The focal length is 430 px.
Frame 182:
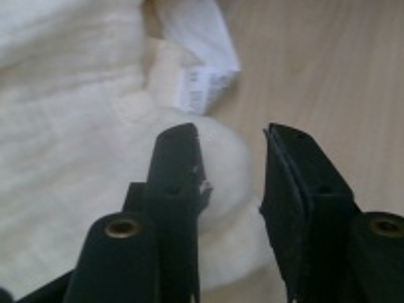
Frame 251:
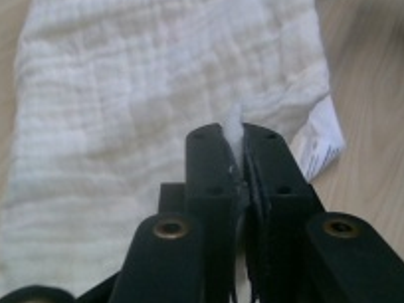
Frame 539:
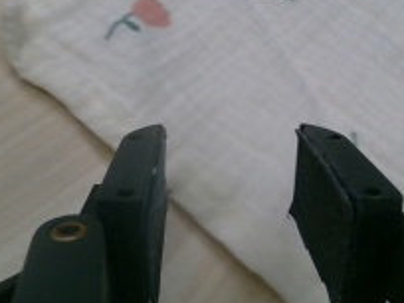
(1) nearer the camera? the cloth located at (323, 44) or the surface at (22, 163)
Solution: the surface at (22, 163)
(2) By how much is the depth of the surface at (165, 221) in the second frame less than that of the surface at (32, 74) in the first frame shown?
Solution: 0.070 m
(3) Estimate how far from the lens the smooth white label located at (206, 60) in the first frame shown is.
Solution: 0.187 m
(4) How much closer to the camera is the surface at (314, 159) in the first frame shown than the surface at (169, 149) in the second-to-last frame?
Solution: 0.073 m
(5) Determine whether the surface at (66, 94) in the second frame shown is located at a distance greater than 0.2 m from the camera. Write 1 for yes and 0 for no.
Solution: 0
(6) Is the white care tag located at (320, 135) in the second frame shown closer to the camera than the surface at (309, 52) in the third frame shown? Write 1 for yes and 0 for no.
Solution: 0
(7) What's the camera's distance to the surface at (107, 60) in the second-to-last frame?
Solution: 0.173 m
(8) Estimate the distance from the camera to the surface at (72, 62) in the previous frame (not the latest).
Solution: 0.174 m
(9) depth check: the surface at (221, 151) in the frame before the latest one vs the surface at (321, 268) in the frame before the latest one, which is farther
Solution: the surface at (221, 151) in the frame before the latest one
